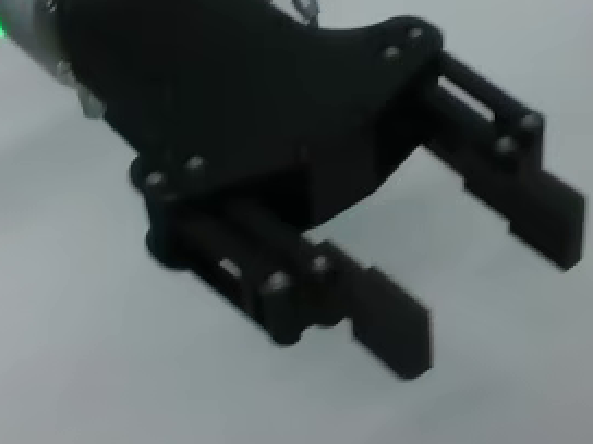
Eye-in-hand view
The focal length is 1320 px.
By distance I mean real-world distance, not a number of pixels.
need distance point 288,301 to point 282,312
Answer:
About 0.3cm
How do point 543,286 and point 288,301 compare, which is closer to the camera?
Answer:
Point 288,301
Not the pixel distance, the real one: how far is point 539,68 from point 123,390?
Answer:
About 21.5cm
